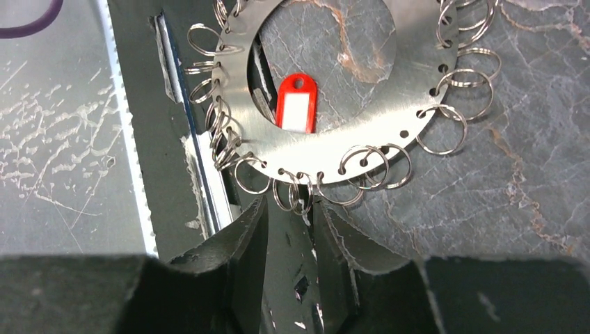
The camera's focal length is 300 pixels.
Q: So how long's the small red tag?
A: approximately 32 mm
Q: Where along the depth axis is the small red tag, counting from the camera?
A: approximately 167 mm
